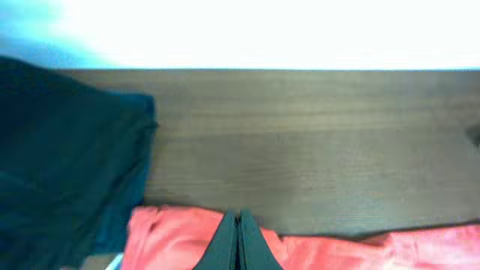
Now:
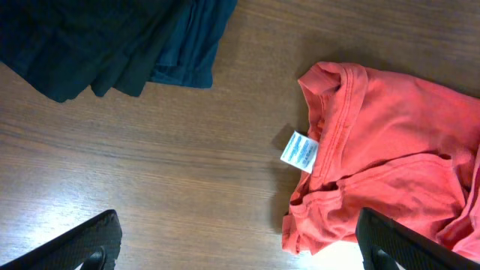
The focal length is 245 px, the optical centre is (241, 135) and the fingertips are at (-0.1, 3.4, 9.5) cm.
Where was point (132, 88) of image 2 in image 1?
[75, 263]
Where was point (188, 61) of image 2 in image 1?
[115, 234]
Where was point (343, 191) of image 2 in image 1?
out of view
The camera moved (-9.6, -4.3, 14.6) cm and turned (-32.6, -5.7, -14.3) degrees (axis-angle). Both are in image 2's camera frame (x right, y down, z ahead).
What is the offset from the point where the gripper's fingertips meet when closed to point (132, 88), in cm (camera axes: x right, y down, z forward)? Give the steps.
Same point in image 1: (75, 263)
Lens distortion: small, but there's too little parallax to triangulate reliably
Depth by eye ≈ 21.4 cm
Right of the camera = (x - centre x) × depth / focal length = (132 - 241) × 21.4 / 245 = -9.5 cm
Down from the camera = (y - centre y) × depth / focal length = (88 - 135) × 21.4 / 245 = -4.1 cm
From the fingertips = (right, down, depth) - fingertips = (-9.5, -4.1, 21.4) - (-0.1, 3.4, 9.5) = (-9.4, -7.5, 11.9) cm
Between the fingers? no
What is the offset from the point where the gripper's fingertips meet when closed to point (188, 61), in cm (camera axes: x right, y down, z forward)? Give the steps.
Same point in image 1: (115, 234)
Lens distortion: small
Without the rotation = (115, 234) rotated by (32.6, 5.7, 14.3) degrees = (145, 61)
Shift in x = 145 - 188 = -43 px
Pixels from centre = 145 - 241 = -96 px
Depth = (focal length × move right - pixels from centre × move ahead) / shift = (245 × (-9.6) - (-96) × 14.6) / (-43) = (-2352 - (-1401.6)) / (-43) = -950.4 / (-43) = 22.1 cm
Right of the camera = (x - centre x) × depth / focal length = (188 - 241) × 22.1 / 245 = -4.8 cm
Down from the camera = (y - centre y) × depth / focal length = (61 - 135) × 22.1 / 245 = -6.7 cm
From the fingertips = (right, down, depth) - fingertips = (-4.8, -6.7, 22.1) - (-0.1, 3.4, 9.5) = (-4.7, -10.1, 12.6) cm
Between the fingers? no
